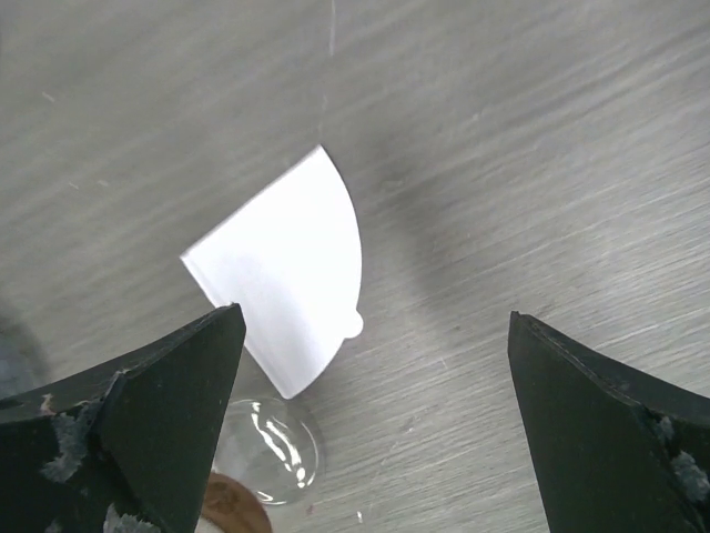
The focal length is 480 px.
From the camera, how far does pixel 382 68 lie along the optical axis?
27.7cm

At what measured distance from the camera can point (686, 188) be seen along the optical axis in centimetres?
25.5

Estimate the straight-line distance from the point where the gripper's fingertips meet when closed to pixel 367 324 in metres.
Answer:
0.156

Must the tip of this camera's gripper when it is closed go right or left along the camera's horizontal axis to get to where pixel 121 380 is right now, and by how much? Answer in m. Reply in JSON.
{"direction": "left", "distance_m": 0.049}

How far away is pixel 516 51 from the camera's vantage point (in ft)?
0.858

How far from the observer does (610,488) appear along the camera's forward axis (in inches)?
3.25

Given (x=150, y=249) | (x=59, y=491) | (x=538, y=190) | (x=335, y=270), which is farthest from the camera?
(x=150, y=249)

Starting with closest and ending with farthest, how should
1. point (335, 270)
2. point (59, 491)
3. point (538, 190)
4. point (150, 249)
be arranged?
point (59, 491), point (538, 190), point (335, 270), point (150, 249)

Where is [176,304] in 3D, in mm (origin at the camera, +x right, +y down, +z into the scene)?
(-119, 26, 327)

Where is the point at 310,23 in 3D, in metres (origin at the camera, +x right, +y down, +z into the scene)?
(-0.026, -0.142, 0.281)

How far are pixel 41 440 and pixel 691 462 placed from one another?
0.087 meters

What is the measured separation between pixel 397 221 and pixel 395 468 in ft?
0.534

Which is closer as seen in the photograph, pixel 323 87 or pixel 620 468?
pixel 620 468

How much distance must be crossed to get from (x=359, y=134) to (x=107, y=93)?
166 millimetres

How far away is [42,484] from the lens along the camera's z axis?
0.066 m

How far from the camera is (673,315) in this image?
0.876 ft

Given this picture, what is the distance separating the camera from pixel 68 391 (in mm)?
86

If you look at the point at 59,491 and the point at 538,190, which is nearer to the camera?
the point at 59,491

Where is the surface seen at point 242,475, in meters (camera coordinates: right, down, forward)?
(-0.079, 0.147, 0.339)

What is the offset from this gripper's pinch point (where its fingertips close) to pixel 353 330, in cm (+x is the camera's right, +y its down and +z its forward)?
(-0.6, 2.3, 15.7)

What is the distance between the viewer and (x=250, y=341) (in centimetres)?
32.1

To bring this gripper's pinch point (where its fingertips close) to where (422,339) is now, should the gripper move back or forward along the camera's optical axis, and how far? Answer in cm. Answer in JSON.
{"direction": "forward", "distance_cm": 14.9}

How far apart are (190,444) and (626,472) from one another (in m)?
0.093

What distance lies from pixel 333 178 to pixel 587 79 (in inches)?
6.06

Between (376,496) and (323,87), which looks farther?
(376,496)

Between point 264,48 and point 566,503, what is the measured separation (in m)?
0.279

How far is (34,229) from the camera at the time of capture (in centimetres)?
33.9
